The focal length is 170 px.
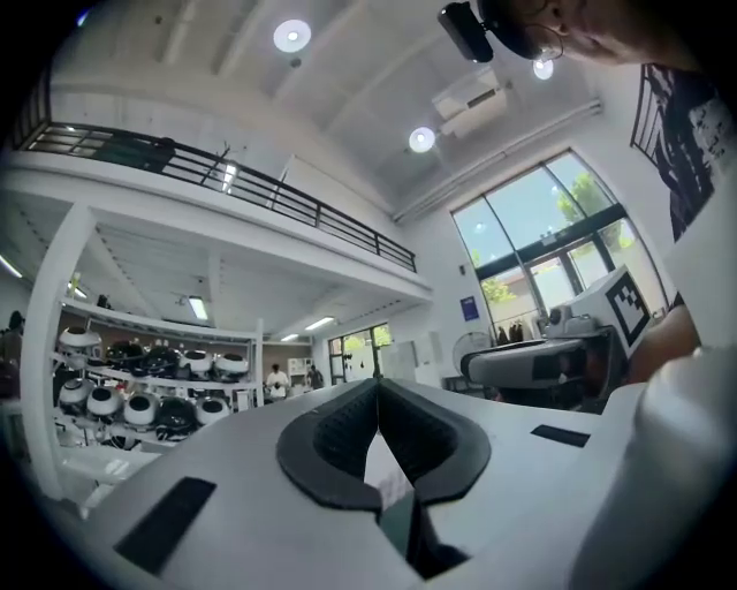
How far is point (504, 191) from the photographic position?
3.430m

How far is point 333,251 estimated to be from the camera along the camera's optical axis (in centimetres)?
234.5

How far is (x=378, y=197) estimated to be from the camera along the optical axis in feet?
14.615

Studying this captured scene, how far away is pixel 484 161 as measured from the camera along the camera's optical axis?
3.192m

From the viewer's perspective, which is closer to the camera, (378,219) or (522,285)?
(522,285)

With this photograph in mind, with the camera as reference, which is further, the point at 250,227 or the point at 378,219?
the point at 378,219

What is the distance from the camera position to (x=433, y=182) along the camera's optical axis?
4313 mm

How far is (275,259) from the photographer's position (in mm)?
1807

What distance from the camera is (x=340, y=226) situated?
3.074 m

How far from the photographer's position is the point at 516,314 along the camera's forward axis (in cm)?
299.7

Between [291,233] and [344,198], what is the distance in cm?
232.1

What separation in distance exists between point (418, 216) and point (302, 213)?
372.1 cm

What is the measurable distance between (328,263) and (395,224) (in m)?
3.529

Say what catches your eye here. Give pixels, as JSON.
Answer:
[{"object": "balcony railing", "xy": [230, 184]}]

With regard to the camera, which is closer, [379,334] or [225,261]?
[225,261]

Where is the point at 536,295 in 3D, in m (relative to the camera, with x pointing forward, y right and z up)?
(2.779, 3.265, -0.015)

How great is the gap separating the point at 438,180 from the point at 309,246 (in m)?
4.237

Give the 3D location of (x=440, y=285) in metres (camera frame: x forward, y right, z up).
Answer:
(4.138, 1.636, 0.237)
